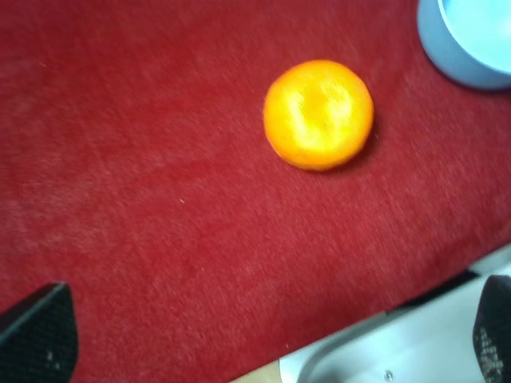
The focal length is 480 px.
Query: In the gripper frame, how far must I translate up or down so I'm aligned with the bowl at (447, 60), in centimetres? No need to be exact. Number only. Count down as positive.
Result: -3
Query: How much left-right adjustment before the fingers are lined up with the fruit at (318, 114), in centimetres? No need to be exact. Number only. Use signs: + is left.
Result: -4
Query: side-to-side offset of the bowl at (447, 60) from fingertips
Use centimetres. No need to be exact. Number only. Count left as positive.
Result: -13
Query: What is the remaining forward travel for the fingers to reach the bowl at (447, 60), in centimetres? No need to be exact. Number only.
Result: 26
Query: Tell me the along-axis distance from the gripper's tips to the fruit at (318, 114). Use centimetres. No need to be exact. Number only.
Result: 20
